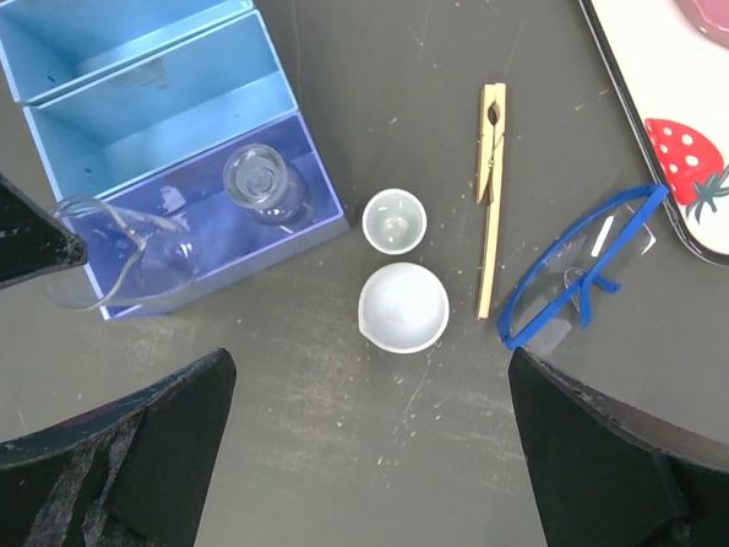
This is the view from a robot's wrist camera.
Along the tool's pointing axis, how far past the tip is the white bowl at (403, 301), in centimetres?
14.6 centimeters
Along the tool's pointing axis, how far past the tip is the blue plastic sorting box at (238, 245), in centimetres?
19.2 centimeters
Along the tool's pointing axis, how far past the tip is the white cup at (396, 217), in centimetres?
19.3 centimeters
Do you need to move left to be aligned with the white bowl at (403, 301)?
no
Give me the side offset to the blue plastic sorting box at (238, 245), measured from the fingertips. Report lengths in centimetres.
10.9 centimeters left
Should the hand be moved left or right to match up with the white cup at (396, 217)?
right
